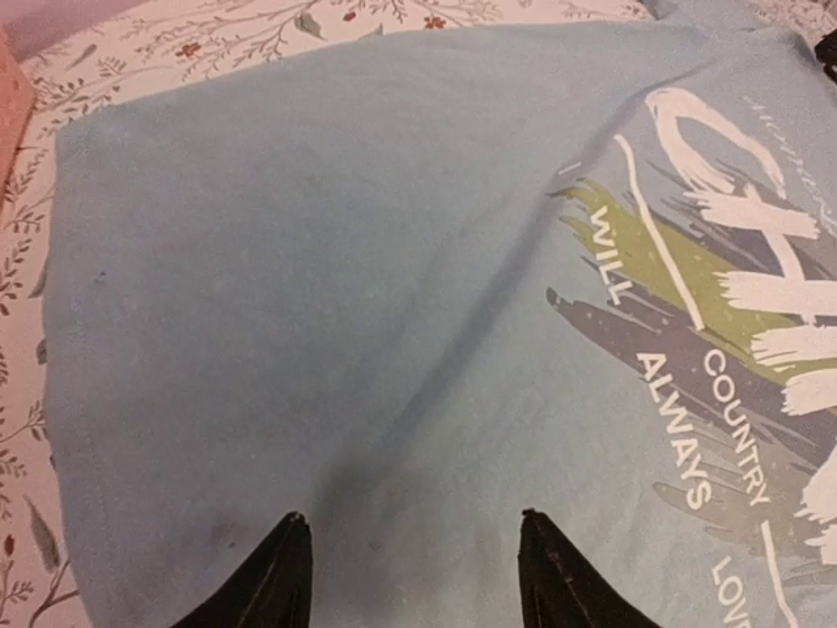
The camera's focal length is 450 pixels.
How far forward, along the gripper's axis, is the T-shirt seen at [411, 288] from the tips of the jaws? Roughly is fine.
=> approximately 9 cm
